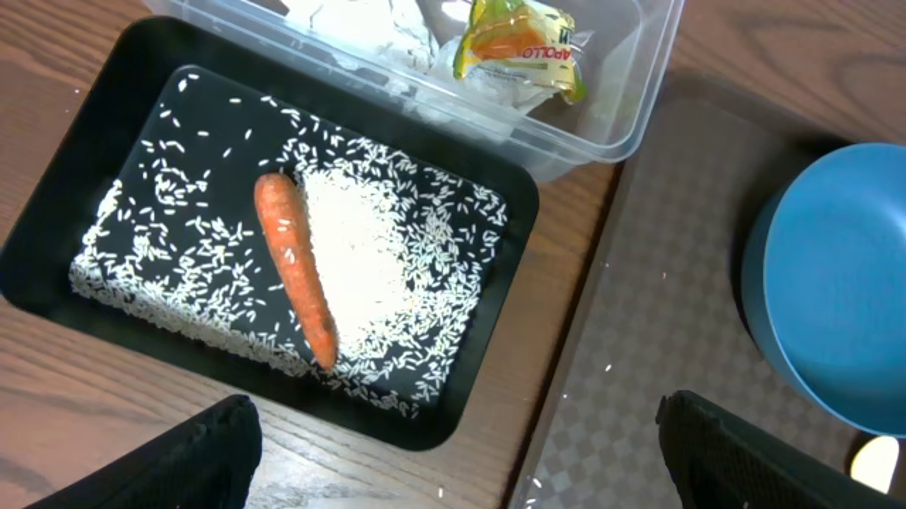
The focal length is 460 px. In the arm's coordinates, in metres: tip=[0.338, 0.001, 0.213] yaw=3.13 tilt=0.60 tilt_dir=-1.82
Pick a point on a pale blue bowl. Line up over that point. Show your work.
Pale blue bowl: at (826, 248)
Going straight down, the gripper lands at: (401, 344)
Offset right in the image ≈ 0.332 m
Offset up in the image ≈ 0.075 m
Image right, in the arm's axes = (cos(yaw), sin(yaw)) = (cos(3.13), sin(3.13)) = (-1.000, 0.012)
Image up, in the arm's axes = (-sin(yaw), cos(yaw)) = (-0.012, -1.000)
Move = offset right * image right + offset up * image up = 0.332 * (-1.000, 0.012) + 0.075 * (-0.012, -1.000) = (-0.333, -0.071) m
Goal = tip + move = (0.338, 0.001) + (-0.333, -0.071) = (0.005, -0.070) m
Length of the move = sqrt((-0.333)^2 + (-0.071)^2) = 0.340 m
Lined up before moving (within 0.02 m)? 0.340 >= 0.02, so no
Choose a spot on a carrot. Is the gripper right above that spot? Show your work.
Carrot: at (278, 200)
Going straight down, the gripper lands at: (401, 344)
Offset right in the image ≈ -0.078 m
Offset up in the image ≈ 0.089 m
Image right, in the arm's axes = (cos(yaw), sin(yaw)) = (cos(3.13), sin(3.13)) = (-1.000, 0.012)
Image up, in the arm's axes = (-sin(yaw), cos(yaw)) = (-0.012, -1.000)
Move = offset right * image right + offset up * image up = -0.078 * (-1.000, 0.012) + 0.089 * (-0.012, -1.000) = (0.077, -0.090) m
Goal = tip + move = (0.338, 0.001) + (0.077, -0.090) = (0.415, -0.089) m
Length of the move = sqrt(0.077^2 + (-0.090)^2) = 0.118 m
Lined up (within 0.02 m)? 0.118 >= 0.02, so no
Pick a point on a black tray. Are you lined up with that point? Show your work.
Black tray: at (162, 44)
Going straight down, the gripper lands at: (401, 344)
Offset right in the image ≈ -0.156 m
Offset up in the image ≈ 0.188 m
Image right, in the arm's axes = (cos(yaw), sin(yaw)) = (cos(3.13), sin(3.13)) = (-1.000, 0.012)
Image up, in the arm's axes = (-sin(yaw), cos(yaw)) = (-0.012, -1.000)
Move = offset right * image right + offset up * image up = -0.156 * (-1.000, 0.012) + 0.188 * (-0.012, -1.000) = (0.154, -0.190) m
Goal = tip + move = (0.338, 0.001) + (0.154, -0.190) = (0.492, -0.189) m
Length of the move = sqrt(0.154^2 + (-0.190)^2) = 0.245 m
Lined up (within 0.02 m)? 0.245 >= 0.02, so no
